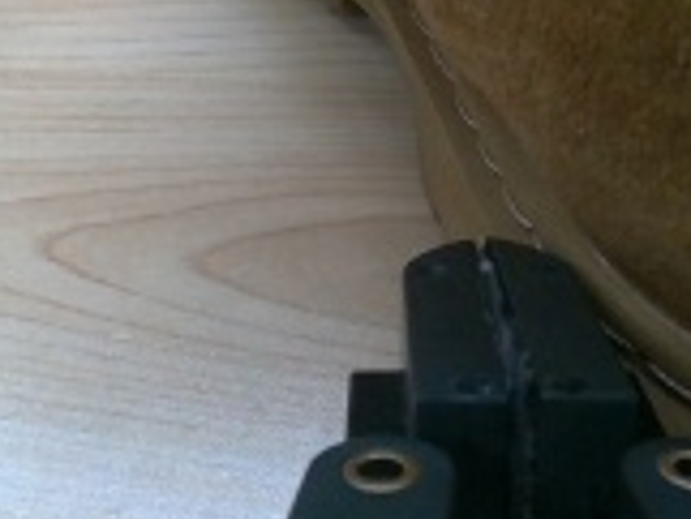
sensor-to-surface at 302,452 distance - 14.2 centimetres
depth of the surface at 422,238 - 16.3 centimetres
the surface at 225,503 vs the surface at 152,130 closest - the surface at 225,503
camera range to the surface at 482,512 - 8.0 centimetres
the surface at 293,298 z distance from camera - 15.8 centimetres
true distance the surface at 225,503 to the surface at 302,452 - 1.4 centimetres
